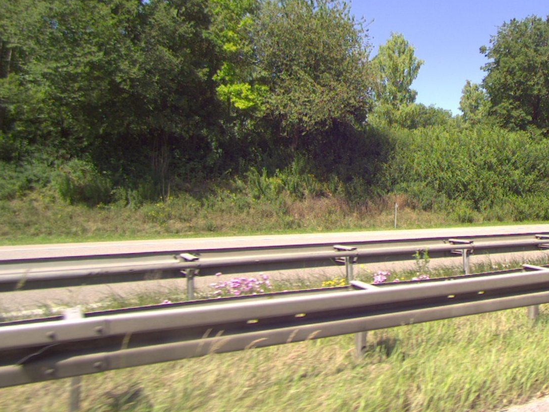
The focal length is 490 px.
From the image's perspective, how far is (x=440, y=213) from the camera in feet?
102

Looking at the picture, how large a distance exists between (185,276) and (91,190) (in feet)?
68.4

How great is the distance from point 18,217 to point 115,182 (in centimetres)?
436

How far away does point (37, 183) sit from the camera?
25177 mm

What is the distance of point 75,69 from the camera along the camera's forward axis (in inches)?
902

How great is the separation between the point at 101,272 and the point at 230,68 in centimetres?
2484

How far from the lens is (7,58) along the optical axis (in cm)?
3056

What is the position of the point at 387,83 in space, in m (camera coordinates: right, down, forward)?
(13.50, -14.10, 56.86)

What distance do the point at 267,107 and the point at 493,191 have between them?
16.9 meters

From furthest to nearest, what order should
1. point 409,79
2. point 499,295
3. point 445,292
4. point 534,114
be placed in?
point 409,79
point 534,114
point 499,295
point 445,292

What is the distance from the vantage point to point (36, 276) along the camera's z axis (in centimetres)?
506

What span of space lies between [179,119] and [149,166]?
2.96 m

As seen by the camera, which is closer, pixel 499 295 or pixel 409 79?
pixel 499 295

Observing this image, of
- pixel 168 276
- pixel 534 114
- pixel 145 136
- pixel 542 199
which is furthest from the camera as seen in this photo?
pixel 534 114

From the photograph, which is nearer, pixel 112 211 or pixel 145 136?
pixel 112 211

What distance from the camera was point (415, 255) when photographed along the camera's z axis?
7162mm

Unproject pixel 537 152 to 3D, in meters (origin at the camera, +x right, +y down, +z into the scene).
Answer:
(21.00, -4.03, 36.28)

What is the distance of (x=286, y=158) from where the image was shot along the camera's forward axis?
32.0 meters

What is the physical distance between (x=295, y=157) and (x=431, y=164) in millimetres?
9783

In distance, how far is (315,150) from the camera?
32.9 meters

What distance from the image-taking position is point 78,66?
75.5 ft

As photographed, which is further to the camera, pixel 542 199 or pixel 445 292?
pixel 542 199

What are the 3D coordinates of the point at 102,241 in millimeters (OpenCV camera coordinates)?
(-5803, 1138, 18371)
